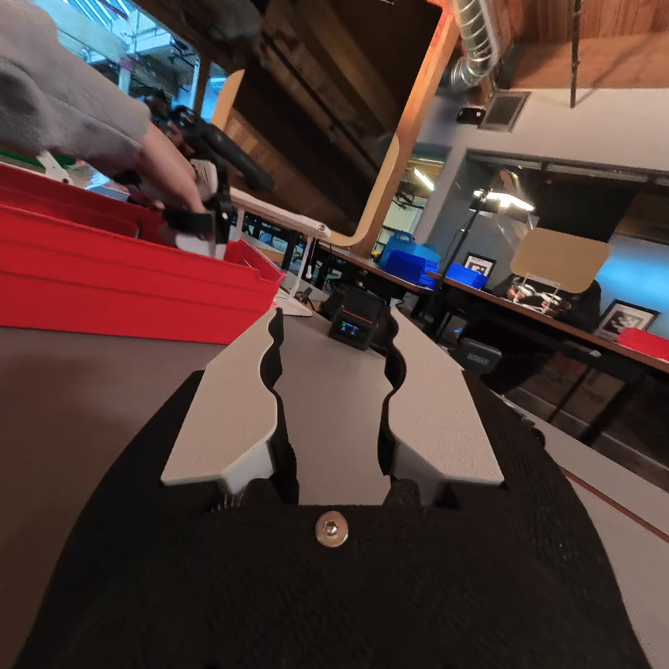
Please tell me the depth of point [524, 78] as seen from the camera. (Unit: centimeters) 310.4 cm
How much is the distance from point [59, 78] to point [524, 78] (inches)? 179.0 in
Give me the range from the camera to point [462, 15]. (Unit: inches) 82.0 in
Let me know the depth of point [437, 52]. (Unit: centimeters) 248.3 cm
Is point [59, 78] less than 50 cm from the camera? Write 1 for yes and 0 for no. 1
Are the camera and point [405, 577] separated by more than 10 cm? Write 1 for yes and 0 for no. 0
